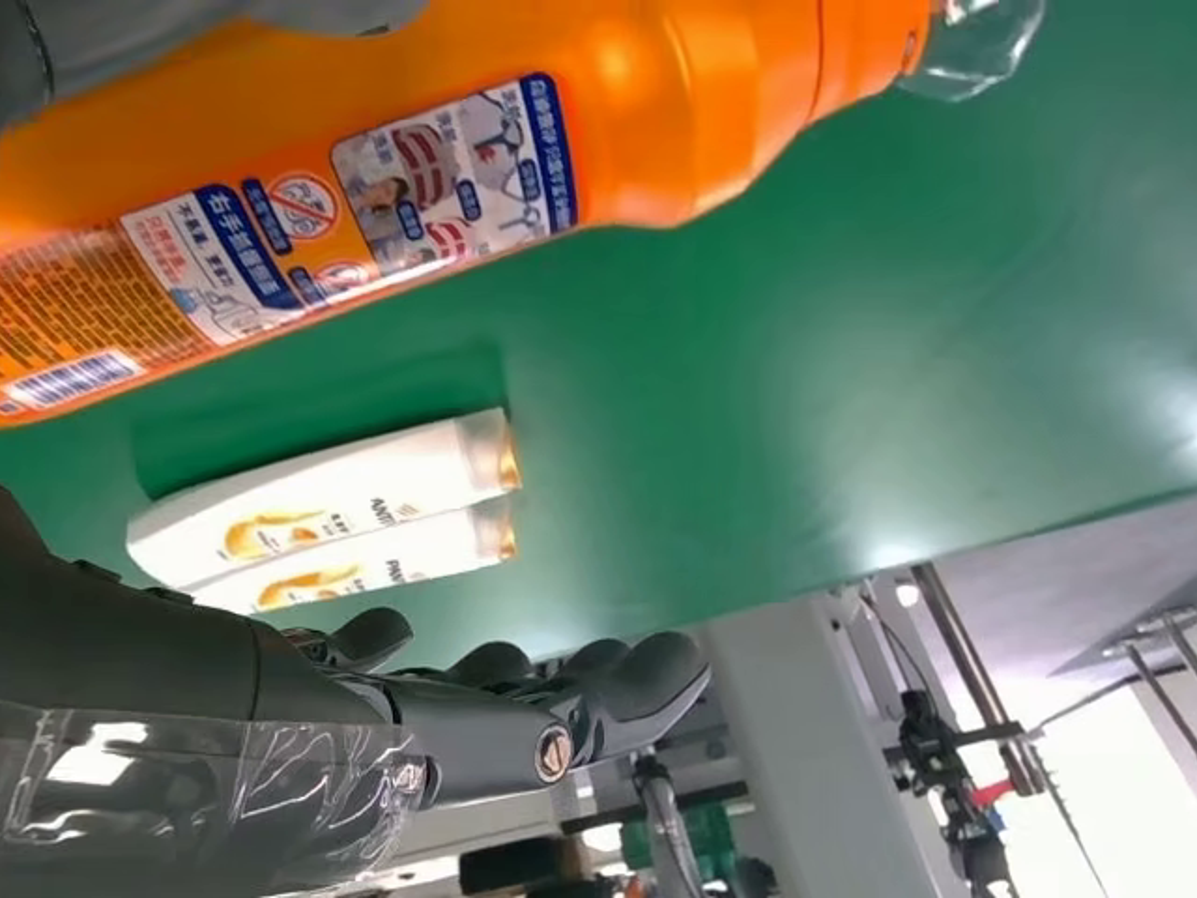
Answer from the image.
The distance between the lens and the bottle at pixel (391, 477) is 14.7 inches.
